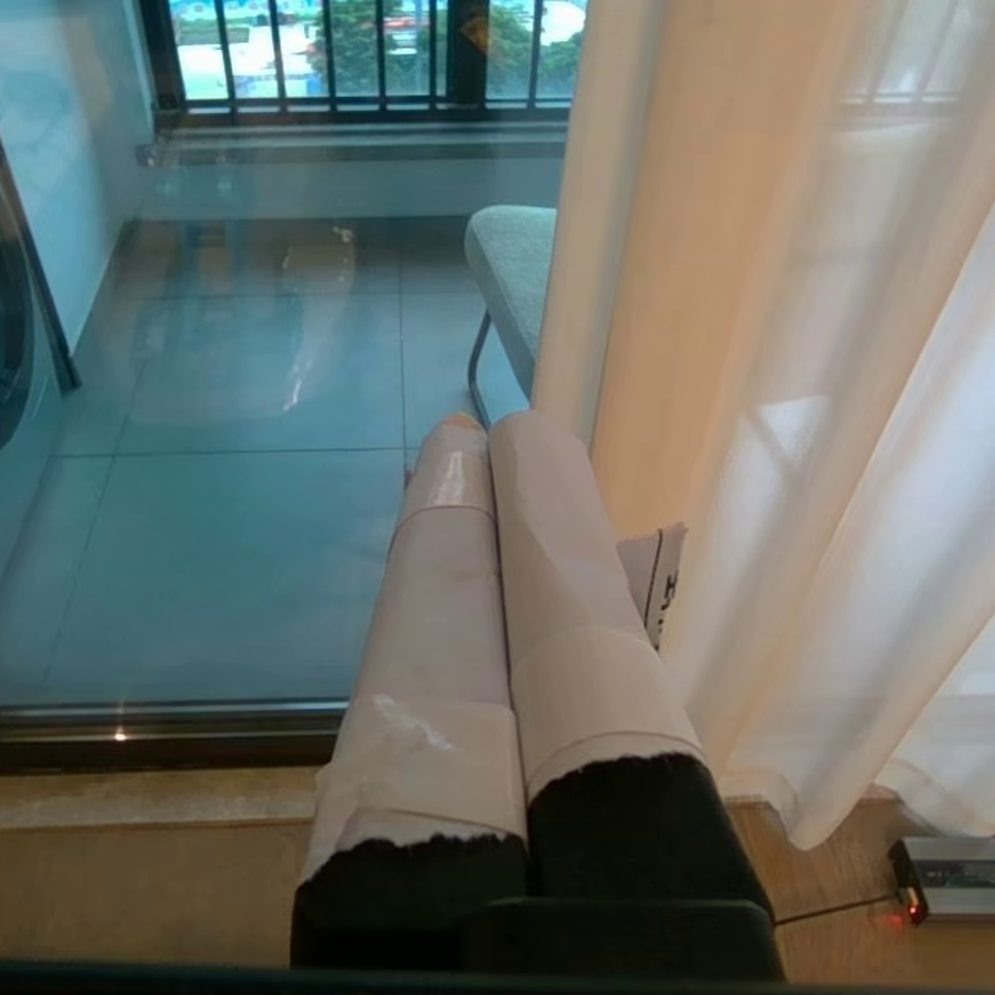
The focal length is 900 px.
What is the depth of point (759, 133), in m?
0.496
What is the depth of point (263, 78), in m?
0.658
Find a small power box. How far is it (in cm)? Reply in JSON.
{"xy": [970, 879], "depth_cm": 118.4}
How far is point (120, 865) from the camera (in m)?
1.223
